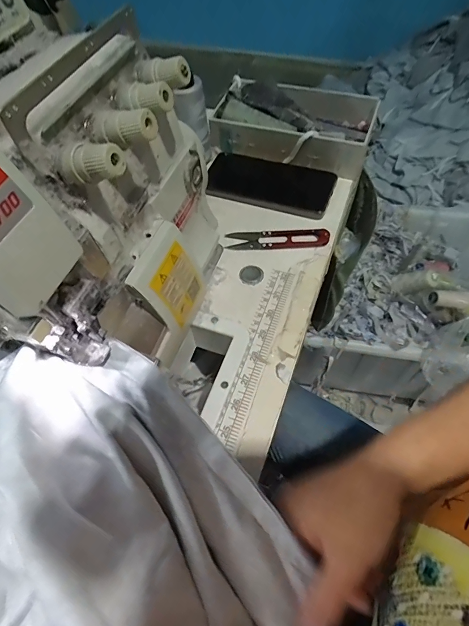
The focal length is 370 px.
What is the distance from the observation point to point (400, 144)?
1.70 metres

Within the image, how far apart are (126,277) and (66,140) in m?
0.10

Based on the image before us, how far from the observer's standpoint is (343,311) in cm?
85.7

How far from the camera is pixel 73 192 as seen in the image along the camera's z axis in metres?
0.22

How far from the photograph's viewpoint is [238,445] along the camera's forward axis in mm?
311

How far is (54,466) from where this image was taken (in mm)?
197

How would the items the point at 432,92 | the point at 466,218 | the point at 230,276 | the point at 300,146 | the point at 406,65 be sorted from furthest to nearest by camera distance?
the point at 406,65 > the point at 432,92 > the point at 466,218 > the point at 300,146 > the point at 230,276

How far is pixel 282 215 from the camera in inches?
18.13

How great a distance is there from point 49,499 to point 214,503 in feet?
0.32

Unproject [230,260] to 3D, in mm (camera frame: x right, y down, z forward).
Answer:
(-4, -60, 418)

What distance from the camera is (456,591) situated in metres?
0.21

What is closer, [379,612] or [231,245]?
[379,612]

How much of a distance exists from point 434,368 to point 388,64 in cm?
197.8

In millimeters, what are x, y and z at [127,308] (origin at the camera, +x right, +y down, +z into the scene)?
(-82, -3, 279)

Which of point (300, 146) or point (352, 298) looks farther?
point (352, 298)

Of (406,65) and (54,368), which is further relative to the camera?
(406,65)

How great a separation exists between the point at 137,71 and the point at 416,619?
394 mm

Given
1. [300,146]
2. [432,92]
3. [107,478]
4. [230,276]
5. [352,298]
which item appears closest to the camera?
[107,478]

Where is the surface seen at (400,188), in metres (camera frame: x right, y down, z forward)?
(0.745, -0.559, 1.645)

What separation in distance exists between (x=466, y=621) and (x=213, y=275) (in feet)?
1.09

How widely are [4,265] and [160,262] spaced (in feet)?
0.44

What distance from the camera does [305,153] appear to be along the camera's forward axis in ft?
1.56

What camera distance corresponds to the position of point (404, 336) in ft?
2.81
